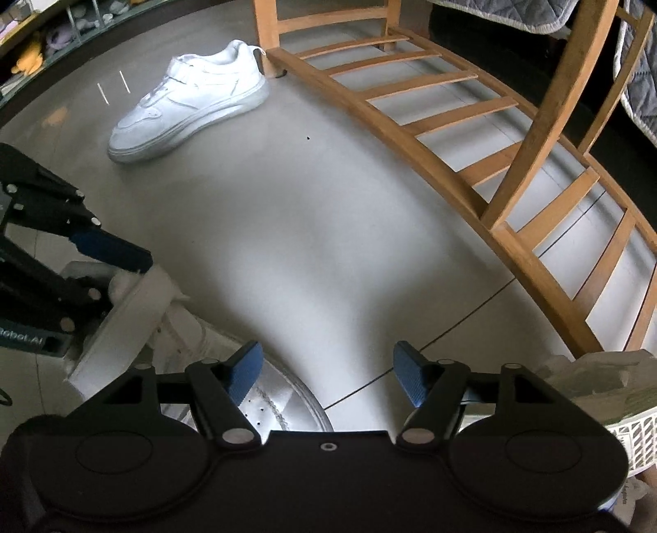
Tell me the depth offset from the surface at (x=278, y=272) to the surface at (x=278, y=142). Use a full sentence. The surface at (x=278, y=142) is farther from the camera than the surface at (x=278, y=272) by 3.0 in.
Let me know the depth of the surface at (x=413, y=192). Use a full sentence. The surface at (x=413, y=192) is at a depth of 10.6 in.
I'm trying to tell which is farther from the camera, the surface at (x=136, y=116) or the surface at (x=142, y=494). Use a full sentence. When the surface at (x=136, y=116) and the surface at (x=142, y=494) are compared by camera distance, the farther is the surface at (x=136, y=116).
Checking: how far is the surface at (x=512, y=345) from my camera right now? Use a full sentence. The depth of the surface at (x=512, y=345) is 7.9 in.
